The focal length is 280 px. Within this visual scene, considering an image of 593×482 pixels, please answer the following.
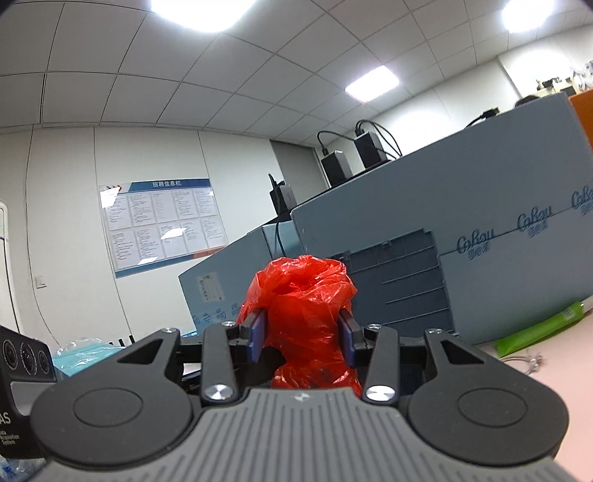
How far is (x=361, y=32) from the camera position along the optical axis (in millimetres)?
1879

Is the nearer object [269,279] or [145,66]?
[269,279]

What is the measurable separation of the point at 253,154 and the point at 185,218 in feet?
4.457

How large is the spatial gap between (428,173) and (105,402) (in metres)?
0.361

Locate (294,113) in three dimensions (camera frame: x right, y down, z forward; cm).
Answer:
(-6.9, -163.0, 312.1)

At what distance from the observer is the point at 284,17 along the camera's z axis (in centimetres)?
153.7

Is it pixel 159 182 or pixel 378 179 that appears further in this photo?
pixel 159 182

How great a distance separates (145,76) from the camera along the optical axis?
1.611 metres

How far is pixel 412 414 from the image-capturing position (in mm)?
47

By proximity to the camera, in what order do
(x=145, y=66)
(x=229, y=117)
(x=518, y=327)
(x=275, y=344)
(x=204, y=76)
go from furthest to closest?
(x=229, y=117) → (x=204, y=76) → (x=145, y=66) → (x=518, y=327) → (x=275, y=344)

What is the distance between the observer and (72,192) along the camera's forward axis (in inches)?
62.62

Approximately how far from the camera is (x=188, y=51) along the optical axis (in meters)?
1.564

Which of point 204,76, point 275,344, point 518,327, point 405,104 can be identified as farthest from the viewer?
point 405,104

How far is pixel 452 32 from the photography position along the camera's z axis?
1939mm

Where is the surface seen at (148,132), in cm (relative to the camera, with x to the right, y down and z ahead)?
(-147.9, -111.1, 223.9)

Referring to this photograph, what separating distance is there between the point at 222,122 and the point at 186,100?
0.644m

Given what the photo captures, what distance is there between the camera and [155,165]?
223.7 cm

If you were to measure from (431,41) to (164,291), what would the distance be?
142.25 inches

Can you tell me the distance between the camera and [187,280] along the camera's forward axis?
764 millimetres

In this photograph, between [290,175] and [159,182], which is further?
[290,175]

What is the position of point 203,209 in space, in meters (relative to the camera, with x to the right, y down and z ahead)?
(-0.926, -0.354, 2.524)

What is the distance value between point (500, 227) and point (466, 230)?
0.151 ft

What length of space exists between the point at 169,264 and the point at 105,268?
1.867 ft
